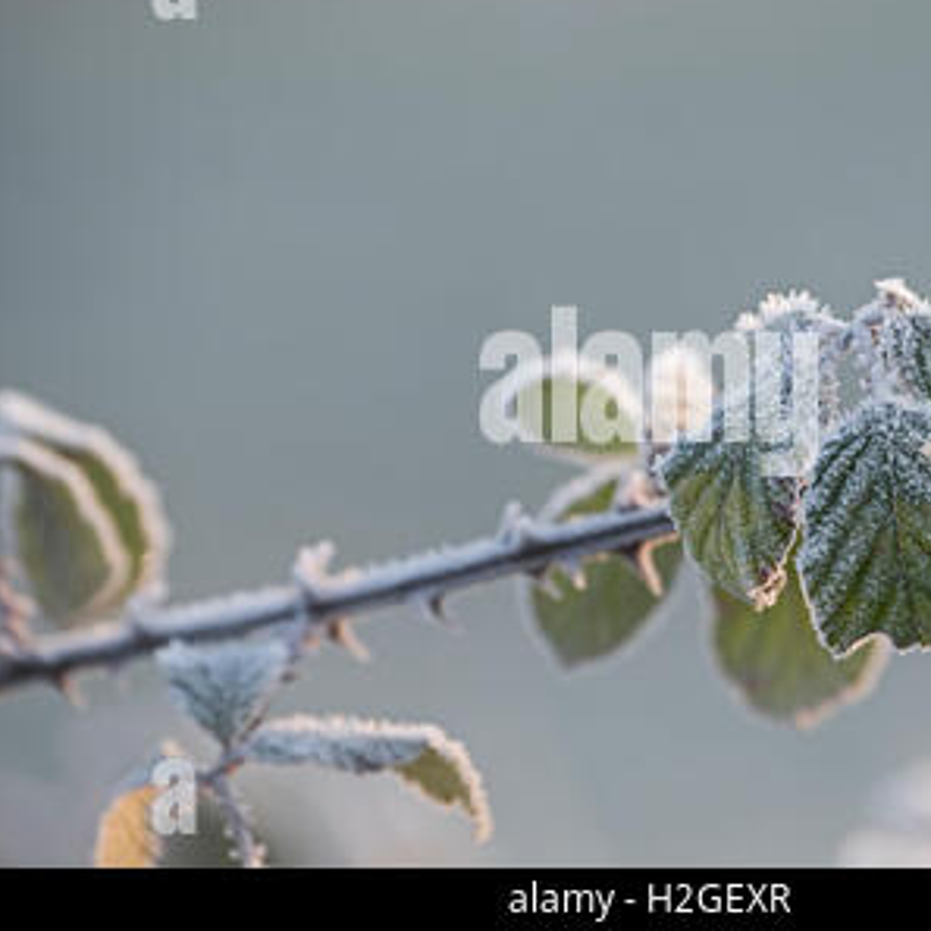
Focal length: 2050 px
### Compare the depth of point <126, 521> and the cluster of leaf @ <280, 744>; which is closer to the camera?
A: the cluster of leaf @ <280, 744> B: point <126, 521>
A

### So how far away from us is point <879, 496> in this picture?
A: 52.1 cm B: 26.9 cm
B

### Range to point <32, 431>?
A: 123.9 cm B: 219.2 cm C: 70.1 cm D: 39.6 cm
D

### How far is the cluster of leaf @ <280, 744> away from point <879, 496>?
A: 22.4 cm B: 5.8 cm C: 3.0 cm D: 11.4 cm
D

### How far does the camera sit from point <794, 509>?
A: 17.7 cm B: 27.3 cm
B

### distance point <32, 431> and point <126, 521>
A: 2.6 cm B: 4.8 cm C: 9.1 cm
A

